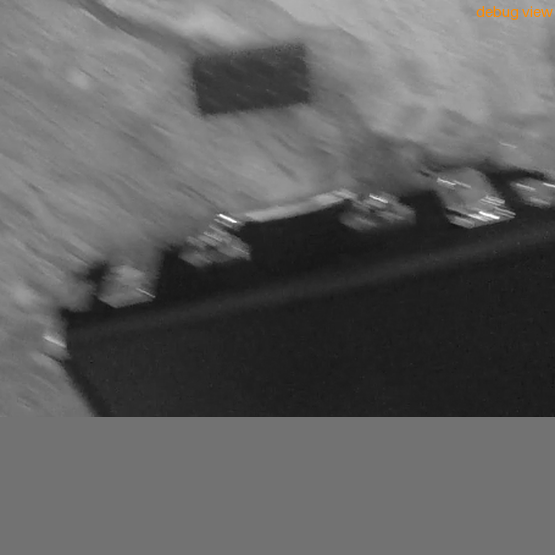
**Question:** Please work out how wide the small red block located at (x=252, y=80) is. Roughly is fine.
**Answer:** Edge to edge, the small red block located at (x=252, y=80) spans 0.03 metres.

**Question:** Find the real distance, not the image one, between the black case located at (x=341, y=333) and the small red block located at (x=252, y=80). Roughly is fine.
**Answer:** The distance from the black case located at (x=341, y=333) to the small red block located at (x=252, y=80) is 0.14 metres.

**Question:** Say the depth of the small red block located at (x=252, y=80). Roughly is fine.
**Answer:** The small red block located at (x=252, y=80) lies at roughly 0.25 metres from the camera.

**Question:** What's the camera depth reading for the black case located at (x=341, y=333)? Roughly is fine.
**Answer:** The depth of the black case located at (x=341, y=333) is 0.25 metres.

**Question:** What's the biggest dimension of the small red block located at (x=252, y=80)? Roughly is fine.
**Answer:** The true length of the small red block located at (x=252, y=80), not its pixel size, is 0.06 metres.

